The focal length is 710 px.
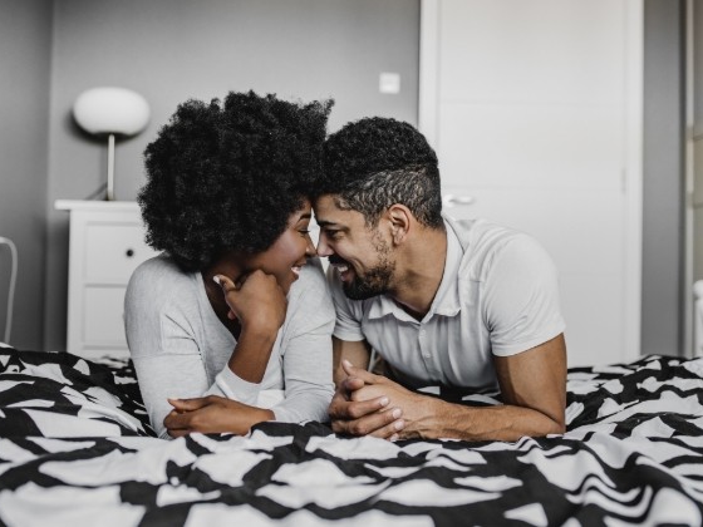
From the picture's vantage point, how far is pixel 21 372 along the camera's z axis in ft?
4.36

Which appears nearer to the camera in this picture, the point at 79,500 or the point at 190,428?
the point at 79,500

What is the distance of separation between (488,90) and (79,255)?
1.90 m

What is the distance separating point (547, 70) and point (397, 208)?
216 centimetres

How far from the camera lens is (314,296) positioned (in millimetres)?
1408

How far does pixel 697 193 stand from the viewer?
11.0ft

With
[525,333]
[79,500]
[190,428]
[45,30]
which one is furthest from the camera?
[45,30]

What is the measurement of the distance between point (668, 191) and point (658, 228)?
0.19 m

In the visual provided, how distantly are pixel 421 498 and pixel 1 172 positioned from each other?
2.51 metres

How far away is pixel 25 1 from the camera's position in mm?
2927

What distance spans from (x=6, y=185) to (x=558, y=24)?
2.47 metres

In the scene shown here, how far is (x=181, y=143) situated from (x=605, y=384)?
1.00m

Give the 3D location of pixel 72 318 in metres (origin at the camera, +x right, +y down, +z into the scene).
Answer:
(-1.04, 0.20, 2.65)

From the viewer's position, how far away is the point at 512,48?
3.23 meters

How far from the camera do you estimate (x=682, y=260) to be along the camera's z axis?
3.42 meters

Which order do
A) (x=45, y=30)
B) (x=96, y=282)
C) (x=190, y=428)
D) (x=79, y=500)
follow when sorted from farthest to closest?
(x=45, y=30)
(x=96, y=282)
(x=190, y=428)
(x=79, y=500)

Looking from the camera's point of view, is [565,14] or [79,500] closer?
[79,500]

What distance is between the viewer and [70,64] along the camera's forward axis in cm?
328

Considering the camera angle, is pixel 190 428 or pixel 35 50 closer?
pixel 190 428

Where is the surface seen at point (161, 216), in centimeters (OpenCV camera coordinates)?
(-35, -9, 132)

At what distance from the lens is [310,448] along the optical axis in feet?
2.96

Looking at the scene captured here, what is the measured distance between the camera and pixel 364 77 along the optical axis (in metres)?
3.35

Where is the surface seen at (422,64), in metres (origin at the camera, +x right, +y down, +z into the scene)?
(0.32, -0.91, 3.22)
